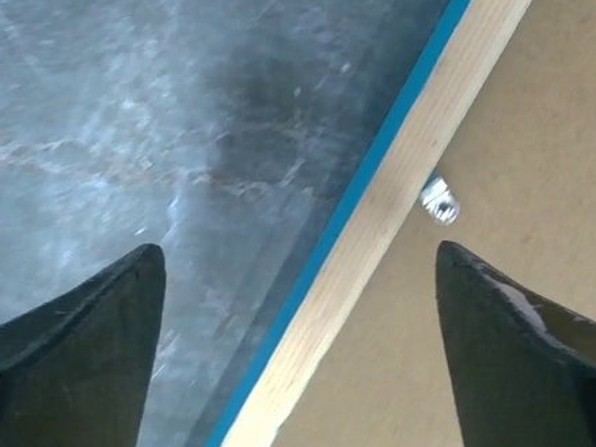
What's the distance to the point at x=174, y=377 from the camera position?

approximately 0.202 metres

Less than 0.07 metres between the lens and the point at x=428, y=57?

no

Estimate, in the real 3D scene, the distance from the point at x=174, y=377 to the point at x=428, y=57.

approximately 0.132 metres

